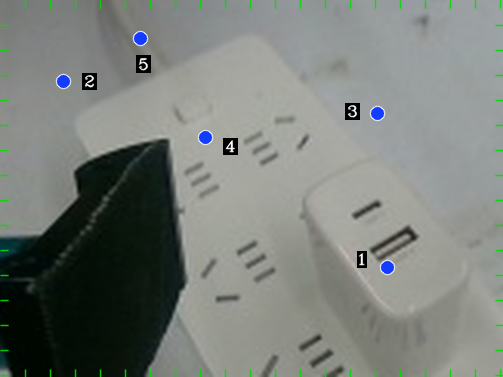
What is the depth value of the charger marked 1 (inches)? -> 6
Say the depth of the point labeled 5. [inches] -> 13
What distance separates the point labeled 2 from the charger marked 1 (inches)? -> 9
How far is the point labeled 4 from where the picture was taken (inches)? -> 10
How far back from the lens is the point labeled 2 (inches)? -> 14
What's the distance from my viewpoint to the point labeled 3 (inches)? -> 12
